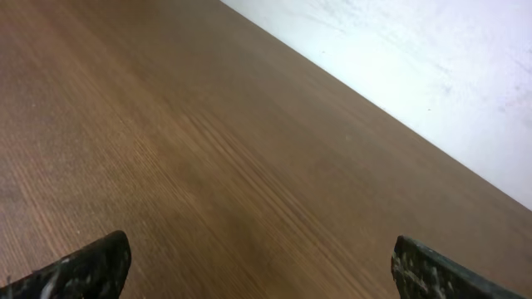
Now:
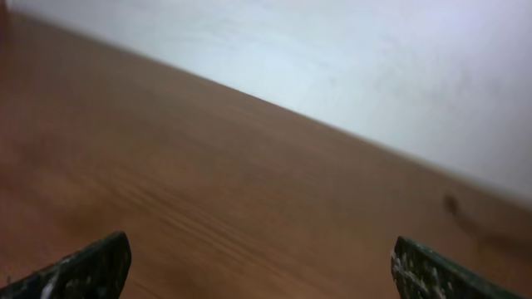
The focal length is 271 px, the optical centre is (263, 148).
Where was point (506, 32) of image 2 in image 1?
out of view
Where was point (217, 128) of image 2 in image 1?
[307, 108]
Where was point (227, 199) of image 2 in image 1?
[302, 177]
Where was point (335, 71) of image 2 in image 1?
[454, 80]
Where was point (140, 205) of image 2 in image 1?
[222, 155]
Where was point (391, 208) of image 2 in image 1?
[483, 250]
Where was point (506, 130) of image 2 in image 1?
out of view
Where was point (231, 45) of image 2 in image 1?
[342, 30]
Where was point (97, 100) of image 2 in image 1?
[206, 54]
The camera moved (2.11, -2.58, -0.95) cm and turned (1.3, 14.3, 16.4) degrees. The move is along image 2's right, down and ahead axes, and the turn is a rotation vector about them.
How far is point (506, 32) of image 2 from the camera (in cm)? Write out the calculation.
In image 1: out of view, so can't triangulate
Depth by eye ≈ 45.7 cm
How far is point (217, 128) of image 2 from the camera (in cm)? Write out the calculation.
In image 1: (307, 108)
Lens distortion: small
Without the rotation = (307, 108) rotated by (-1.3, -14.3, -16.4) degrees = (228, 113)
Shift in y = 113 - 128 = -15 px
Pixels from centre = 113 - 148 = -35 px
Depth = (focal length * move down - pixels from centre * move ahead) / shift = (271 * (-2.58) - (-35) * (-0.95)) / (-15) = (-699.18 - 33.25) / (-15) = -732.43 / (-15) = 48.8 cm
